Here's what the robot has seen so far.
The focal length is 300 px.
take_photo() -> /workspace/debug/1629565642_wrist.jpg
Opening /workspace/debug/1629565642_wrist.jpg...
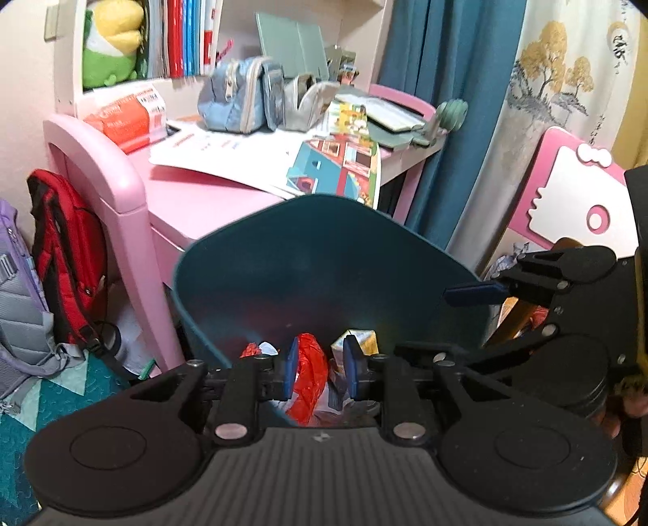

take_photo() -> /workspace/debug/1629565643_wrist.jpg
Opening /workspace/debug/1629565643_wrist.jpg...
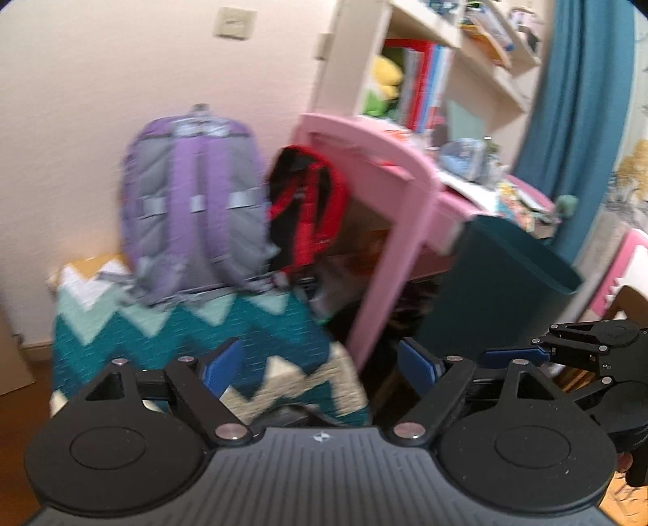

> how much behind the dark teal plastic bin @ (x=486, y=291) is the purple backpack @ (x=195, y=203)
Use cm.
19
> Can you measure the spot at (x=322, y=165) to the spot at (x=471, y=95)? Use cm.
96
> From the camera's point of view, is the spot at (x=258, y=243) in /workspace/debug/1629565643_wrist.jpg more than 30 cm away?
Yes.
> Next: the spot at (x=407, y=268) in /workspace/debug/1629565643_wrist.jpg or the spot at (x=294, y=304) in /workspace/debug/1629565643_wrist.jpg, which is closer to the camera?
spot at (x=407, y=268) in /workspace/debug/1629565643_wrist.jpg
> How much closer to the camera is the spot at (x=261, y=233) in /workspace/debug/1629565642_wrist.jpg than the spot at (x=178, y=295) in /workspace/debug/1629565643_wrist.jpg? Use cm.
34
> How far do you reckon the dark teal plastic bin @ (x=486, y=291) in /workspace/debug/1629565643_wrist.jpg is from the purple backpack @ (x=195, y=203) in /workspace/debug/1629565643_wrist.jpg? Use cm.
59
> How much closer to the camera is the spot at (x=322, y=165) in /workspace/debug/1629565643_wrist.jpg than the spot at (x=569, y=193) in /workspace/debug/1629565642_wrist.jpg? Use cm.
12
